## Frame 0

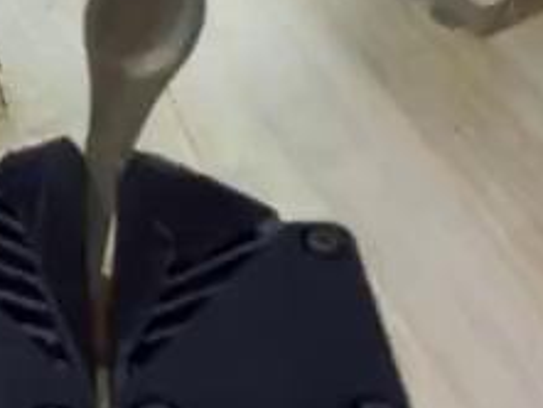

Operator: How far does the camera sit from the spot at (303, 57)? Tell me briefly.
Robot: The depth of the spot at (303, 57) is 36.8 cm.
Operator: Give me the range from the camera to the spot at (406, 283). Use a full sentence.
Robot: From the viewpoint of this photo, the spot at (406, 283) is 29.8 cm away.
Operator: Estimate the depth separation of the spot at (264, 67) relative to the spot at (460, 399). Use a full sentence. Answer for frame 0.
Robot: Seen from the camera, the spot at (264, 67) lies further off than the spot at (460, 399) by about 9.3 cm.
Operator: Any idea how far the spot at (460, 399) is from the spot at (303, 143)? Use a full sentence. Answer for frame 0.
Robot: Going straight from the spot at (460, 399) to the spot at (303, 143) covers 10.7 cm.
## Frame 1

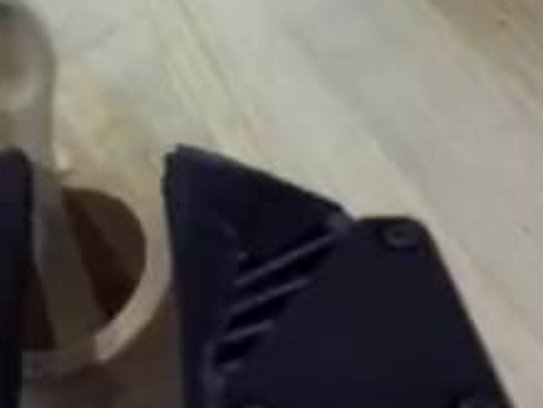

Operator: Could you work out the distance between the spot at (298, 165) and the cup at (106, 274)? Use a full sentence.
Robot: distance from the spot at (298, 165) to the cup at (106, 274) is roughly 8.0 cm
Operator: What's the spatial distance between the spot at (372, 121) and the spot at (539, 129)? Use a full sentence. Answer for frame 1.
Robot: The spot at (539, 129) lies at a distance from the spot at (372, 121) of about 4.6 cm.
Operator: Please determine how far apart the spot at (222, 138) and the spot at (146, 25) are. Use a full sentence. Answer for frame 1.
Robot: Going straight from the spot at (222, 138) to the spot at (146, 25) covers 6.9 cm.
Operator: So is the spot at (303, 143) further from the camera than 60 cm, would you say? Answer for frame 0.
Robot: No.
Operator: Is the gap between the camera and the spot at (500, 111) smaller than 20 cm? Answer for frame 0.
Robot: No.
